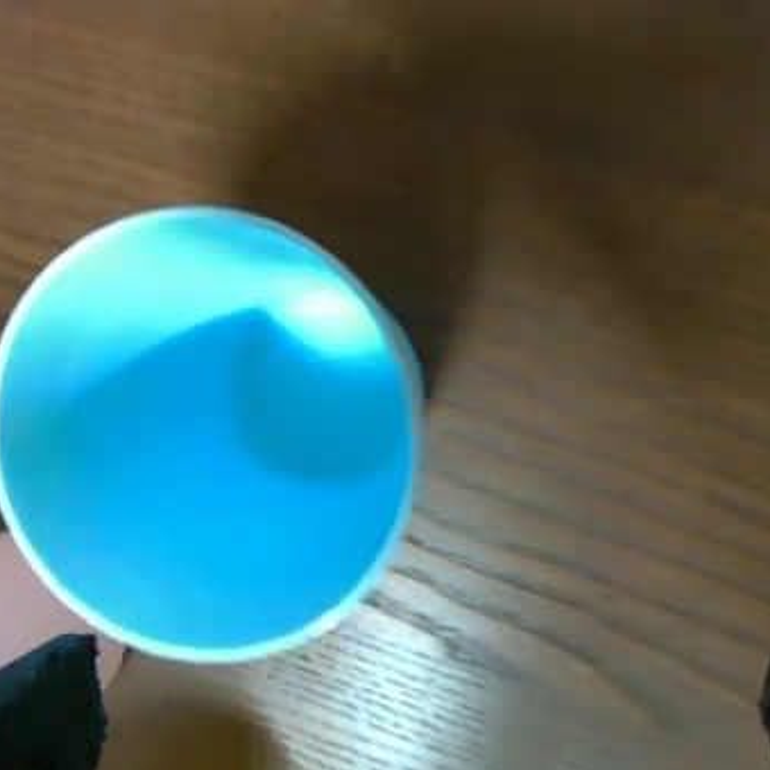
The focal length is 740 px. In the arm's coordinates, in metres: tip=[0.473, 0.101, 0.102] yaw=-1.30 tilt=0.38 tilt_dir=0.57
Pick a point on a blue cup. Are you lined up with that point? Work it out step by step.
Blue cup: at (204, 431)
Where the gripper would land: (459, 495)
Error right in the picture ≈ -0.065 m
Error up in the picture ≈ 0.019 m
Picture right, in the arm's axes = (cos(yaw), sin(yaw)) = (cos(-1.30), sin(-1.30)) = (0.267, -0.964)
Picture up, in the arm's axes = (-sin(yaw), cos(yaw)) = (0.964, 0.267)
Move = error right · picture right + error up · picture up = -0.065 · (0.267, -0.964) + 0.019 · (0.964, 0.267) = (0.001, 0.068) m
New position = tip + move = (0.473, 0.101) + (0.001, 0.068) = (0.474, 0.169) m
Distance to move = √(0.001² + 0.068²) = 0.068 m
Lined up (within 0.02 m)? 0.068 ≥ 0.02, so no
